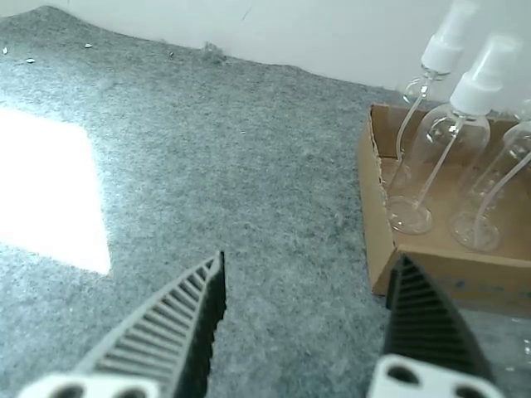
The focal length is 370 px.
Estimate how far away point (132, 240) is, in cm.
26.8
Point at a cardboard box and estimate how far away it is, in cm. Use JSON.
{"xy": [491, 281], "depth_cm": 22.1}
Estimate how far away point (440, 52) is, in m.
0.25
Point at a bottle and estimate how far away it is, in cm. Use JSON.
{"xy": [454, 130], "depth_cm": 23.3}
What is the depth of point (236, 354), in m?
0.22
